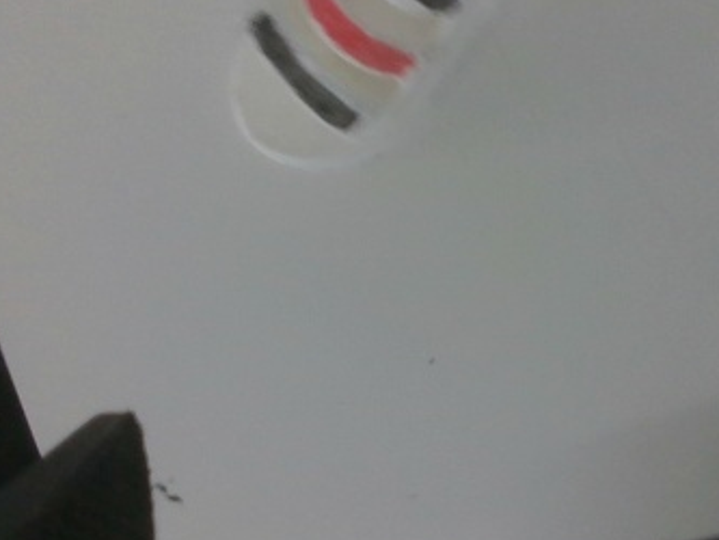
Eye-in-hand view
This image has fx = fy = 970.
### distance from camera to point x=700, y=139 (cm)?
27.9 centimetres

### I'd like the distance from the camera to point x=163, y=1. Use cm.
30.8 centimetres

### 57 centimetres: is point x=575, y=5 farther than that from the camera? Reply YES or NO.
NO

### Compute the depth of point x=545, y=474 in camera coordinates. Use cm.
30.4 centimetres

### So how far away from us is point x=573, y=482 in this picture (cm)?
30.2 centimetres

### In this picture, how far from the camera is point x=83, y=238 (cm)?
33.0 centimetres

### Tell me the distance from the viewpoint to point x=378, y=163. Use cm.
30.3 centimetres

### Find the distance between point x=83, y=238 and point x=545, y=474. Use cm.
16.8 centimetres

